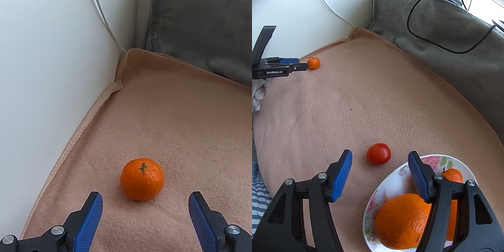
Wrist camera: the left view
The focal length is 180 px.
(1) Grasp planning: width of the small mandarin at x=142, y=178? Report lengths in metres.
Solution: 0.038 meters wide.
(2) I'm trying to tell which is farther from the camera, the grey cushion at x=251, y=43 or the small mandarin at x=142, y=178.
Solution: I'd go with the grey cushion.
